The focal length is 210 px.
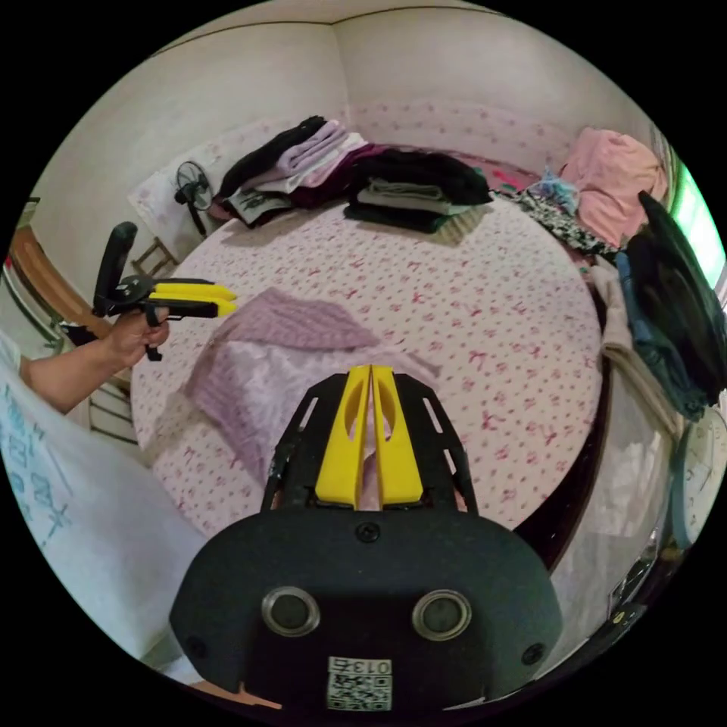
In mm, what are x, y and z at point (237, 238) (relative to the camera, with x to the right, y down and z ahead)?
(-405, -412, 524)

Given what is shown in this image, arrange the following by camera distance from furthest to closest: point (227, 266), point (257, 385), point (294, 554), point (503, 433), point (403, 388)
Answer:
point (227, 266), point (257, 385), point (503, 433), point (403, 388), point (294, 554)

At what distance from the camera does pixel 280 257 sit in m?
0.416

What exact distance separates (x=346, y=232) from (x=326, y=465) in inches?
19.53

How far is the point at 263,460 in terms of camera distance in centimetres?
21.7

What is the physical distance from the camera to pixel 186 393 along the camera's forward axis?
11.09 inches

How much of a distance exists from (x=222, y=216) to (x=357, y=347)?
1.756 m

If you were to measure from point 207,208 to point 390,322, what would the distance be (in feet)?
5.456

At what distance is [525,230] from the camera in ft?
1.264

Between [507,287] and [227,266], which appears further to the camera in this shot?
[227,266]

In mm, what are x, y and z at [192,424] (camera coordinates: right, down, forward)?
(-272, 86, 262)

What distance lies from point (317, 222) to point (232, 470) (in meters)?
0.577

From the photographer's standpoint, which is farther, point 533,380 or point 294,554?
point 533,380

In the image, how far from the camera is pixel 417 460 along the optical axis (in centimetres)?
6.8

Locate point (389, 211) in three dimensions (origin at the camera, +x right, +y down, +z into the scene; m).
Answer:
(0.054, -0.353, 0.398)

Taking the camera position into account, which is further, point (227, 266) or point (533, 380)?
point (227, 266)

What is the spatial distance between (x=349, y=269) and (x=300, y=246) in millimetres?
169

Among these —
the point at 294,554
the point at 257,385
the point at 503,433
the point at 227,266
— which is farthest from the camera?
the point at 227,266

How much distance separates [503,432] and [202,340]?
51.0 cm

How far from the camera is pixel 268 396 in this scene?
0.250 meters

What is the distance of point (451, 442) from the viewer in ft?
0.243

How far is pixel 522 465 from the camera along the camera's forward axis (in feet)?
0.612

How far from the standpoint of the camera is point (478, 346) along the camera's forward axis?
0.259 meters
